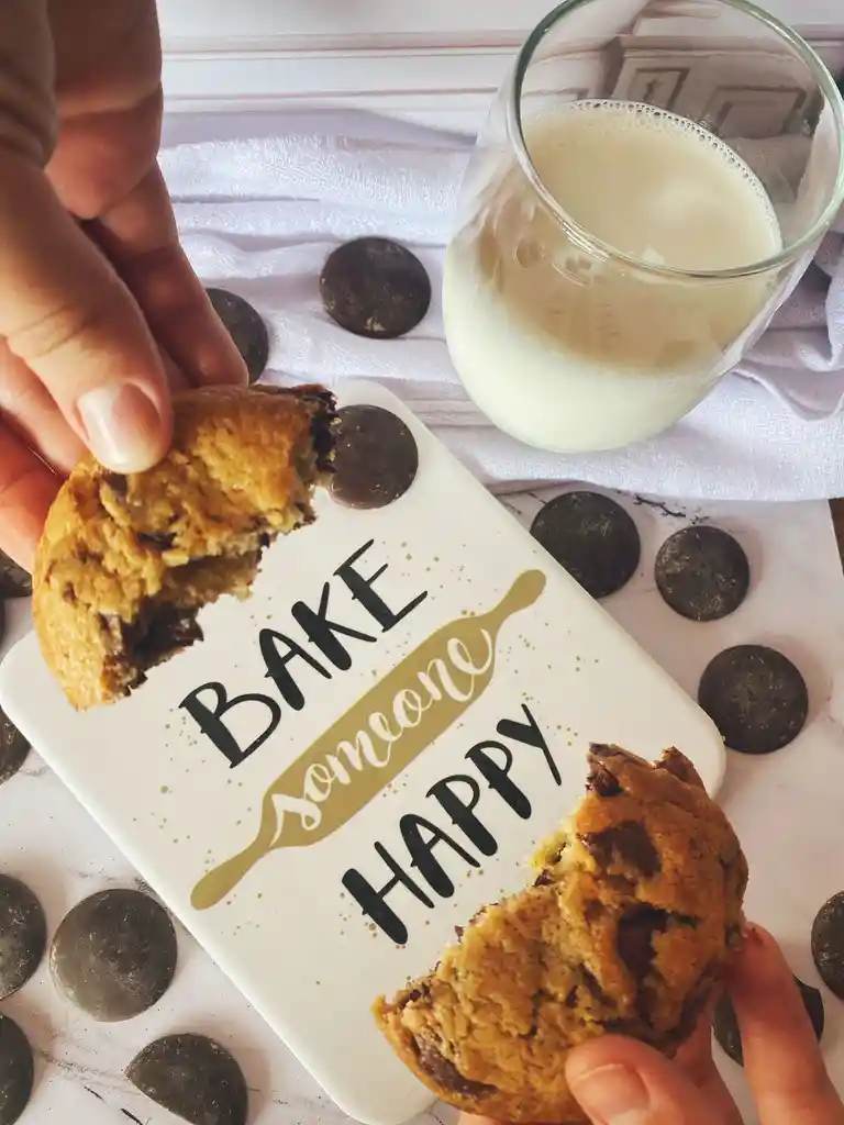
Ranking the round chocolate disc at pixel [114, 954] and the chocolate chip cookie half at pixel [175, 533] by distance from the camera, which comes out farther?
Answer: round chocolate disc
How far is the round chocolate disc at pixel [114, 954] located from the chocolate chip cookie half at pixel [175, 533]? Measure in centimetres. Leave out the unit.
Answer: 11.9
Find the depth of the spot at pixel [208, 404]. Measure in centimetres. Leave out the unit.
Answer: 28.9
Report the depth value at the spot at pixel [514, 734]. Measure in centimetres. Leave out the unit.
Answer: 37.3
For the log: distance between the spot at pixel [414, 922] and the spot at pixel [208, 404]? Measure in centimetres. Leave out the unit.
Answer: 13.2
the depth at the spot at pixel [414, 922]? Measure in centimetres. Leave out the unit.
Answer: 36.0
